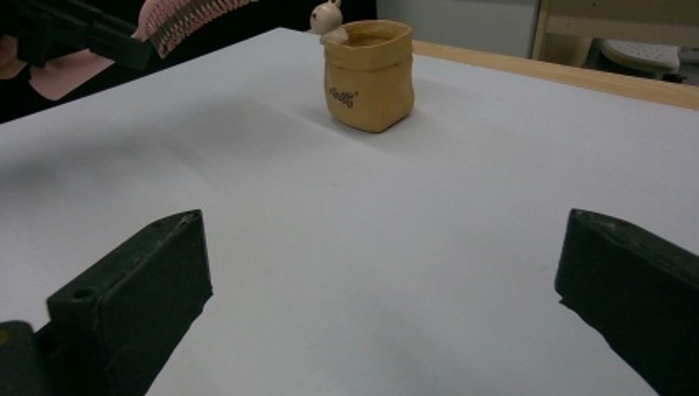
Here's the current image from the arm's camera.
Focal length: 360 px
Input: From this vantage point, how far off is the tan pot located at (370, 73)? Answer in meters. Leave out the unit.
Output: 0.288
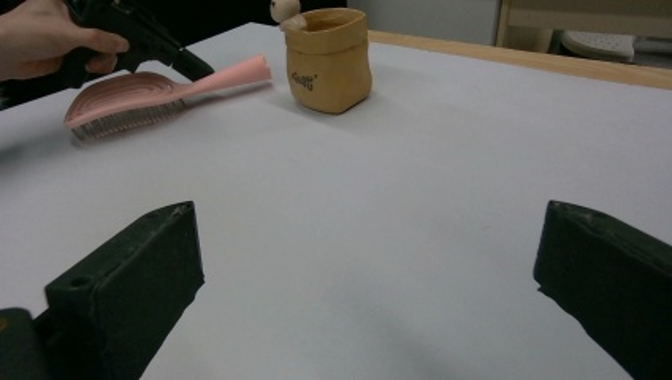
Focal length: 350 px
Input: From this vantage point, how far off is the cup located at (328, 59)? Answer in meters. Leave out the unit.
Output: 0.294
